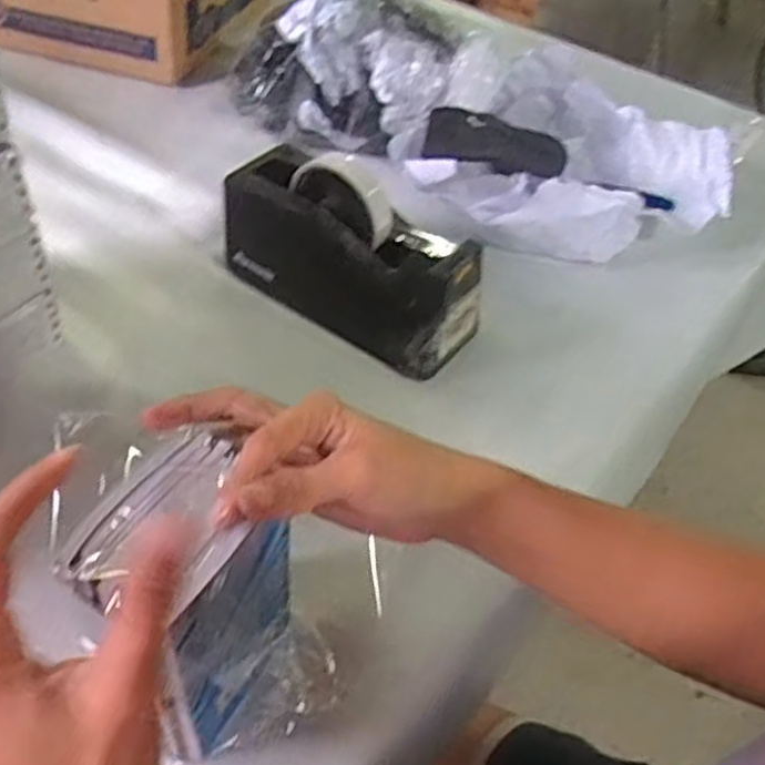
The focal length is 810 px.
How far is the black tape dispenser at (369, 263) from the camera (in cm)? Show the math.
Edges: (225, 176), (474, 335)
Real size ≈ 22.5 cm
Size in the image = √((474 - 225)² + (335 - 176)²) = 295 px
Distance = focal length × real size / size in the image = 810 × 22.5 / 295 = 61.8 cm
